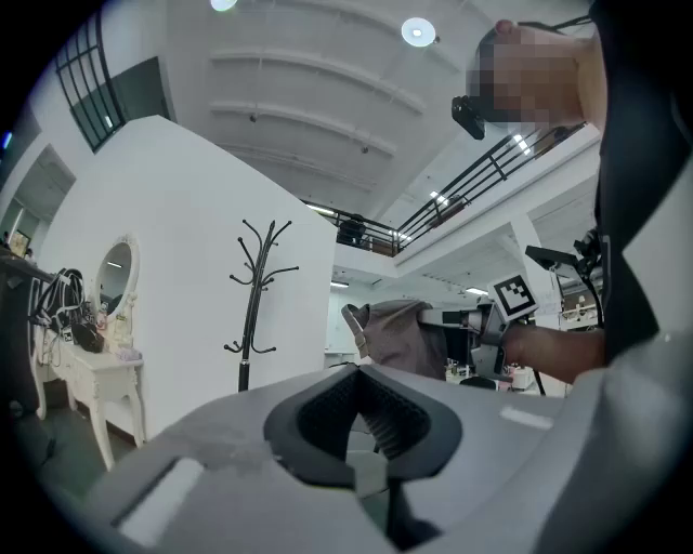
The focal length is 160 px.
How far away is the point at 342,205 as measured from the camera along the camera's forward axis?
615.6 centimetres

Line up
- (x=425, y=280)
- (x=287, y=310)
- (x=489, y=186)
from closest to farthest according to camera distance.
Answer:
(x=287, y=310) < (x=489, y=186) < (x=425, y=280)

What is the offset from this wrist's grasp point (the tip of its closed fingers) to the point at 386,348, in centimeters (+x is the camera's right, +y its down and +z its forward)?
(5.3, 6.4, 15.0)

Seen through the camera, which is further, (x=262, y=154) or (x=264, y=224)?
(x=262, y=154)

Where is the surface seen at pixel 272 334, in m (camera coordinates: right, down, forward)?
(-0.492, 0.356, 0.958)

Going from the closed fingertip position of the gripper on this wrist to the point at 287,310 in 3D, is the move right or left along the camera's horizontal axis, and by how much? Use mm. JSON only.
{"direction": "left", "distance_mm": 423}

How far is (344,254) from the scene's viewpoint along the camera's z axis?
305.2 centimetres

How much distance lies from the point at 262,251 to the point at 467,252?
2875 mm

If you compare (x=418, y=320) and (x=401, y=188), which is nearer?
(x=418, y=320)

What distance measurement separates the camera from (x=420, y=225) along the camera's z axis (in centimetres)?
339.5

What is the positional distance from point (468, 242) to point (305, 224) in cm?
229.1

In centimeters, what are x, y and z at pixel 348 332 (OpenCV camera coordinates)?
(-3.3, 126.2, 373.6)

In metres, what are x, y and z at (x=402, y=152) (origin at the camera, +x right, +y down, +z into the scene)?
(1.490, -3.612, 3.824)

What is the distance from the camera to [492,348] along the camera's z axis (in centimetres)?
18.9

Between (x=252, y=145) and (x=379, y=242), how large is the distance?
5.137 m

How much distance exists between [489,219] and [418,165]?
2.617 m

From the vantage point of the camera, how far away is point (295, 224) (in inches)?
49.71

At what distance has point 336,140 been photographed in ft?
12.746

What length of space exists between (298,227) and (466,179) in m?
3.339

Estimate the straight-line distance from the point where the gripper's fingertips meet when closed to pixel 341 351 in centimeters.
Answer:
381.9

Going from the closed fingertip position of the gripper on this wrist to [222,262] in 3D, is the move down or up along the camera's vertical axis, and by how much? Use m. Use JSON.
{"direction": "up", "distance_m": 0.171}

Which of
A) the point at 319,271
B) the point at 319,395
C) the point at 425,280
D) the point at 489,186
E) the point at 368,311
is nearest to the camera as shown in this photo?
the point at 319,395

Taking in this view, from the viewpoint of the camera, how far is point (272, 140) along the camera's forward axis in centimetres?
385.3

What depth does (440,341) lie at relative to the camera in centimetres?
26.7

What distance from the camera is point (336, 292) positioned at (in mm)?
3907

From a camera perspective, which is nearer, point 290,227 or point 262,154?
point 290,227

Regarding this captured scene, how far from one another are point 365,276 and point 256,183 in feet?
8.657
